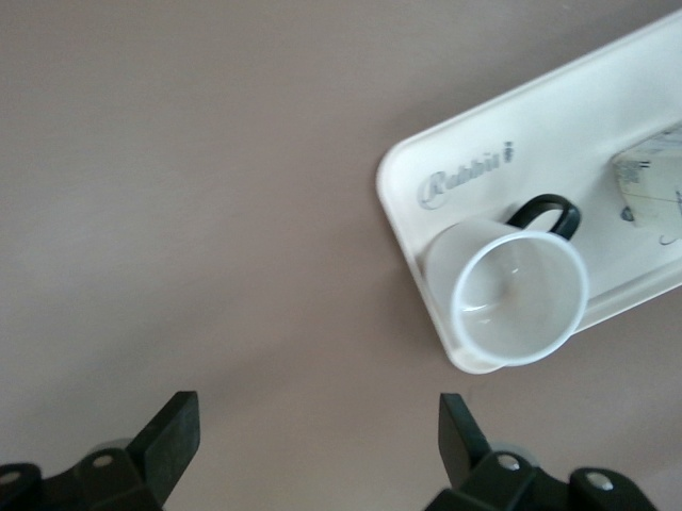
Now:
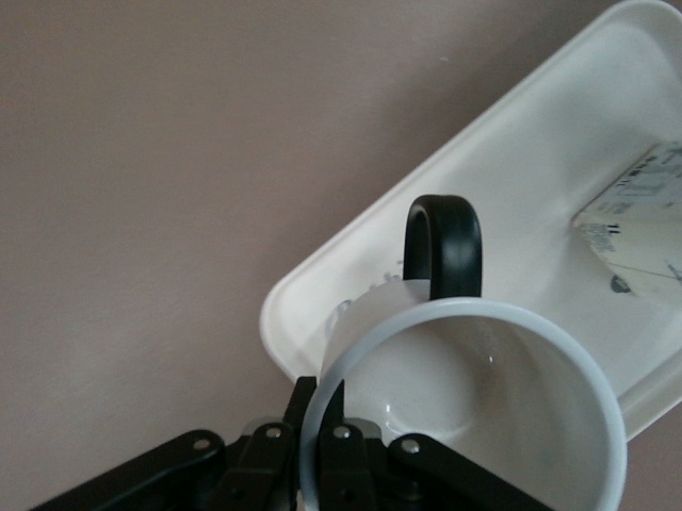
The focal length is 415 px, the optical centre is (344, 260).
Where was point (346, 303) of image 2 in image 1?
[441, 173]
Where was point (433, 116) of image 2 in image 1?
[544, 50]
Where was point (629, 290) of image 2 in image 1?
[633, 219]
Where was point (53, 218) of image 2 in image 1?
[240, 41]
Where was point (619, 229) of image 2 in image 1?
[649, 164]
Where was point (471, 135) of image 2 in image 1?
[566, 73]
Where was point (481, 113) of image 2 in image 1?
[577, 58]
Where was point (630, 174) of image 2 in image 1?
[664, 133]
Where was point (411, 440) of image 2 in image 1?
on the gripper
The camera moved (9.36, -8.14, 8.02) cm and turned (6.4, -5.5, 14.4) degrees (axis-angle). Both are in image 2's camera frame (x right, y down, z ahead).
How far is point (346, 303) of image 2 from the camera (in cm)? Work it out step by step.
In image 1: (441, 173)
Lens distortion: small
Corrected for the turn = (441, 173) rotated by (-6.4, 5.5, -14.4) degrees = (462, 192)
Shift in x = 462 - 346 = 116 px
Pixels from centre = 462 - 344 = 118 px
Depth = (focal length * move right - pixels from centre * move ahead) / shift = (415 * 9.36 - 118 * 8.02) / 116 = (3884.4 - 946.36) / 116 = 2938.04 / 116 = 25.3 cm
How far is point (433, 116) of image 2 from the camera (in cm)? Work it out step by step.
In image 1: (544, 50)
Lens distortion: small
Corrected for the turn = (544, 50) rotated by (-6.4, 5.5, -14.4) degrees = (529, 51)
Shift in x = 529 - 433 = 96 px
Pixels from centre = 529 - 344 = 185 px
Depth = (focal length * move right - pixels from centre * move ahead) / shift = (415 * 9.36 - 185 * 8.02) / 96 = (3884.4 - 1483.7) / 96 = 2400.7 / 96 = 25.0 cm
